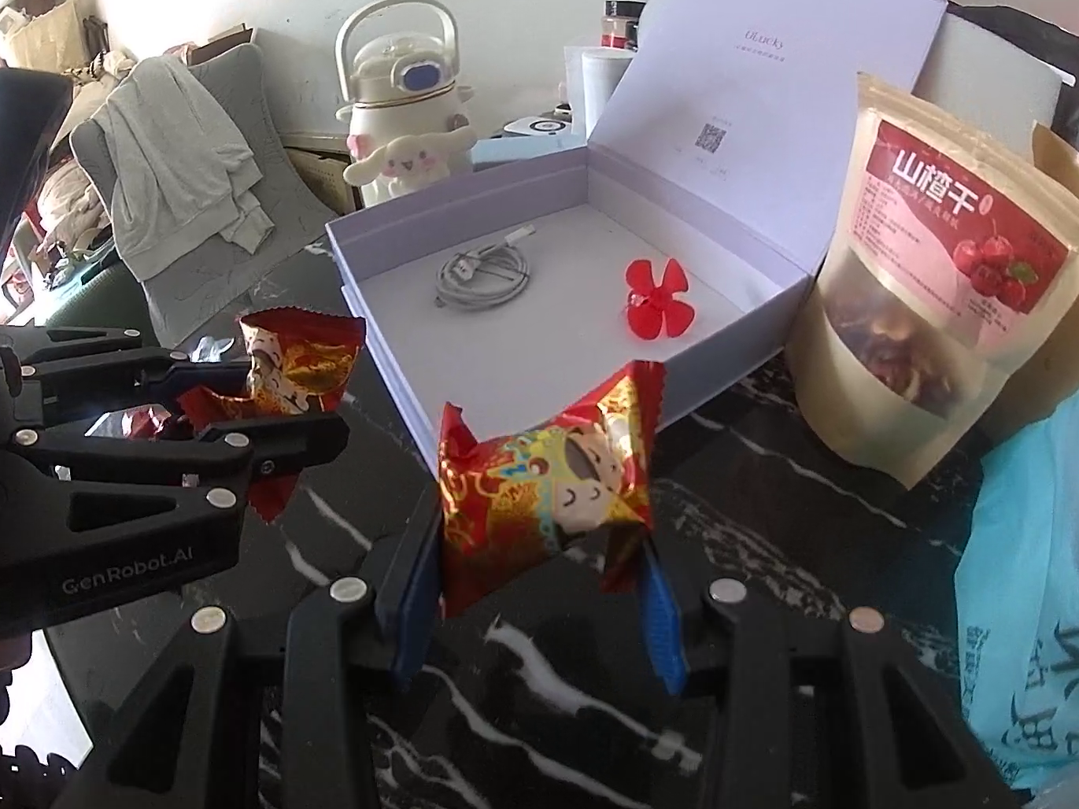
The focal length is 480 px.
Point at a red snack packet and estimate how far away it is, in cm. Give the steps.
Location: (518, 498)
Edge pixels: (442, 504), (648, 472)
Apparent size = sqrt((648 - 442)^2 + (504 - 472)^2) = 208 px
Real size ≈ 4.3 cm
Depth = focal length * real size / apparent size = 480 * 4.3 / 208 = 9.9 cm
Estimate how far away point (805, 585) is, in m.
0.181
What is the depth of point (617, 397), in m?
0.107
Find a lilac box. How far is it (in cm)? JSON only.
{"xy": [715, 160], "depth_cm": 28.6}
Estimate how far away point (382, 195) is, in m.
0.354
